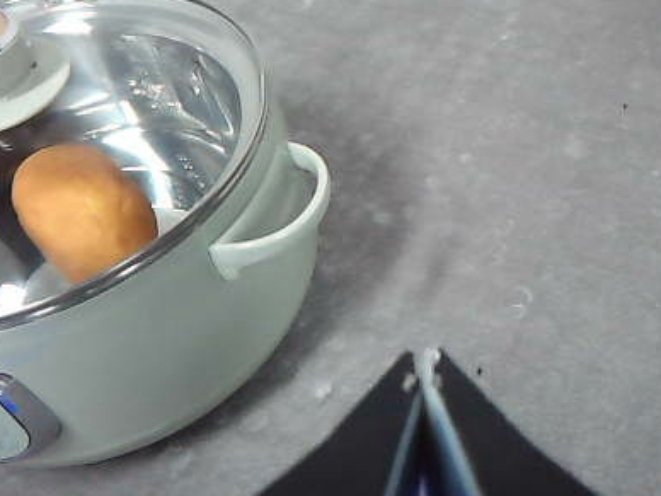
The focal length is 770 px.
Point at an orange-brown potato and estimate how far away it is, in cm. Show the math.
Pixel: (87, 215)
Edge pixels: (32, 238), (125, 175)
Span in pixels = √((125 − 32)² + (238 − 175)²) = 112 px
Physical span ≈ 5.5 cm
Distance from the camera = focal length × physical span ÷ span in pixels = 770 × 5.5 ÷ 112 = 37.8 cm
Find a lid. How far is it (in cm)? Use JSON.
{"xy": [147, 75], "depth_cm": 45.0}
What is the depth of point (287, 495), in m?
0.083
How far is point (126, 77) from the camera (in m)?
0.452
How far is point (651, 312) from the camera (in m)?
0.435
